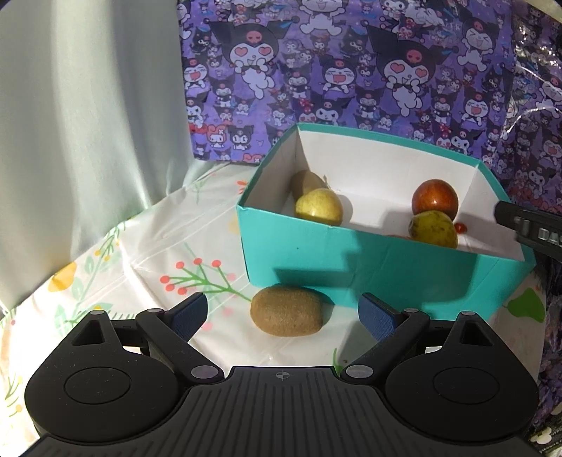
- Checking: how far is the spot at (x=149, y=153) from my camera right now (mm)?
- 348 mm
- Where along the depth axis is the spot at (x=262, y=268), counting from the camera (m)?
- 0.258 m
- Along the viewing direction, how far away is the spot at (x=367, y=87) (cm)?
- 29.8 cm
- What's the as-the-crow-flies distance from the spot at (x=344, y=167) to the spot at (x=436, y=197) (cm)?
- 14.4 cm
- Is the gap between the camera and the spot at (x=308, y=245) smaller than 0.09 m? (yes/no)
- No
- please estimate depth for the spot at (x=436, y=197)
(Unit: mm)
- 307 mm
